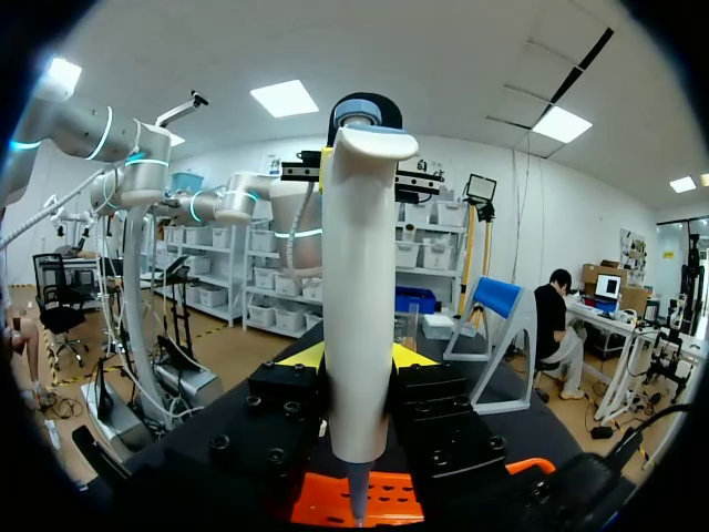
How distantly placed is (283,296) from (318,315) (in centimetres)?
44.1

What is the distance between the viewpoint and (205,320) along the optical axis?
2.53m

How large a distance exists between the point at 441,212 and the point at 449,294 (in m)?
1.02

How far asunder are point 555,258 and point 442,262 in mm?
1855

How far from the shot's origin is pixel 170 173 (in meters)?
3.49

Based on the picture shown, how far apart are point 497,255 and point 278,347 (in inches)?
106.37

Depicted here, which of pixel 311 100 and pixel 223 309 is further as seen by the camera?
pixel 223 309

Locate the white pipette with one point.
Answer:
(358, 299)

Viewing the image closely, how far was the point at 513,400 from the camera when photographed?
375 mm

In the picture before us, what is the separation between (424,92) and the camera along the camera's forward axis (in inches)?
69.46

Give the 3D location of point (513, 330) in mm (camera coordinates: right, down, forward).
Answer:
(282, 131, 346)

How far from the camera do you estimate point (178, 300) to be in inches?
112.09

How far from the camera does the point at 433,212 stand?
88.72 inches

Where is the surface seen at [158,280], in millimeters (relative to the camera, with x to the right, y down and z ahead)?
(-1474, 161, 1245)

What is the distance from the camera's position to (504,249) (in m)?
2.45

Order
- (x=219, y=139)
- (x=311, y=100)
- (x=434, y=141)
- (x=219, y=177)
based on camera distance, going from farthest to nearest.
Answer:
(x=219, y=177) > (x=219, y=139) > (x=434, y=141) > (x=311, y=100)

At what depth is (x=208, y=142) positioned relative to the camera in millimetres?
2923

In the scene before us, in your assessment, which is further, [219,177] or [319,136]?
[219,177]
